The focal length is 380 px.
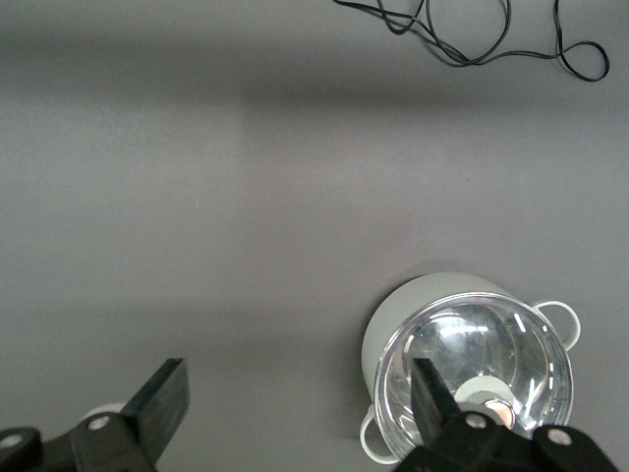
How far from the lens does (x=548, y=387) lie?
0.49m

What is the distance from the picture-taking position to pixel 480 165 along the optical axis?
1.849ft

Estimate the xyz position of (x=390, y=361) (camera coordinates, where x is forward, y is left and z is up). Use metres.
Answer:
(0.458, -0.089, -0.149)

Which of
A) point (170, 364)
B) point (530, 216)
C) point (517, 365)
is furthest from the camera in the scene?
point (530, 216)

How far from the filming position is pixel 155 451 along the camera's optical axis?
124 mm

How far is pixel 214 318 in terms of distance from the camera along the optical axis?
58.2 centimetres

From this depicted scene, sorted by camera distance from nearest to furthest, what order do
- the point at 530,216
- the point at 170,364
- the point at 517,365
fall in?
1. the point at 170,364
2. the point at 517,365
3. the point at 530,216

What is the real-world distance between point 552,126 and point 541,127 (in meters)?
0.02

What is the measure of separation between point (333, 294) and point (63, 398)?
0.46 m

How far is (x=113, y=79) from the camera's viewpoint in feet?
1.81

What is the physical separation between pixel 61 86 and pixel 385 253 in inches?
21.22

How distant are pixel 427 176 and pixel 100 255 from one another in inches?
19.92

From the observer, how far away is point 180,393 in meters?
0.14

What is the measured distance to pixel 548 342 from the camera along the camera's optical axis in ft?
1.56

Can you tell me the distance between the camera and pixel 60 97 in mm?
555

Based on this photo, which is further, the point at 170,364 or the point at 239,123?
the point at 239,123

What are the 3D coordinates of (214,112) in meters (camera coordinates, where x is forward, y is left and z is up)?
(0.557, 0.150, 0.183)

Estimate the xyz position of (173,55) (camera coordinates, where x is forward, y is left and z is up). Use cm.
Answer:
(55.0, 20.9, 26.5)

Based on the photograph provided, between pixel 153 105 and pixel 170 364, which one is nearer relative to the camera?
pixel 170 364

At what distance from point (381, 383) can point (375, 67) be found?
43.5 cm

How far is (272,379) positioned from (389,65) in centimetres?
50.4

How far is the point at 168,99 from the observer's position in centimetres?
55.5
